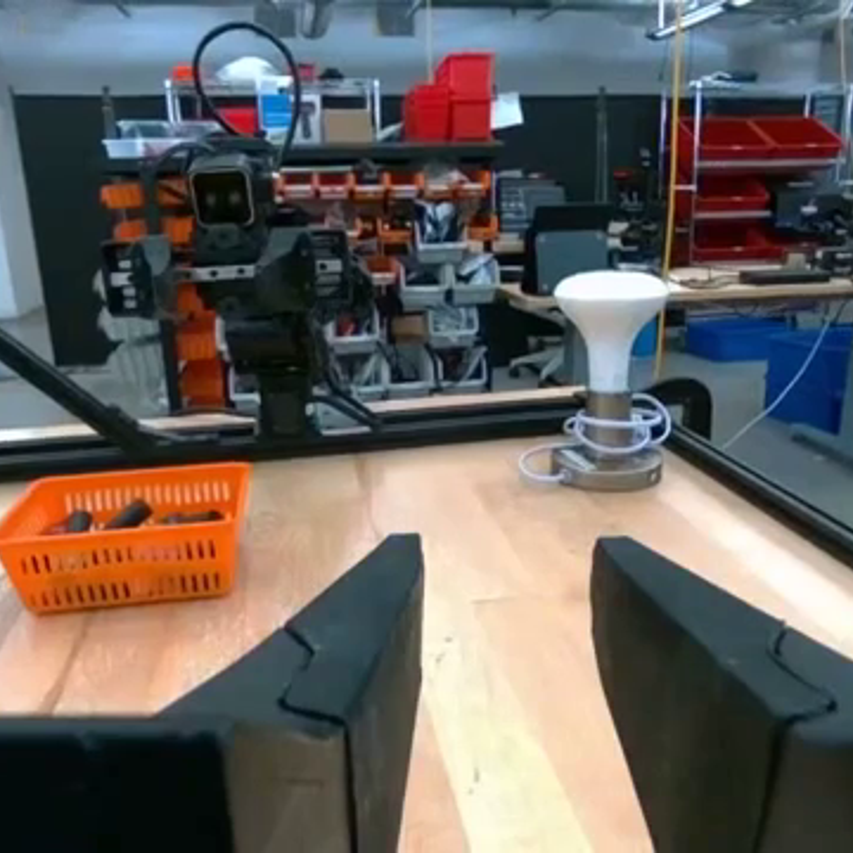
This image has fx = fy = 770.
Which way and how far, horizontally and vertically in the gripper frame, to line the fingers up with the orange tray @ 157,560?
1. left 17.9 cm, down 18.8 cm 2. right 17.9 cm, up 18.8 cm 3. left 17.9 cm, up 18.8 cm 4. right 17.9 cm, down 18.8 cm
1.
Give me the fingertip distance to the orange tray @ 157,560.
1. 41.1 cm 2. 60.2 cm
1.
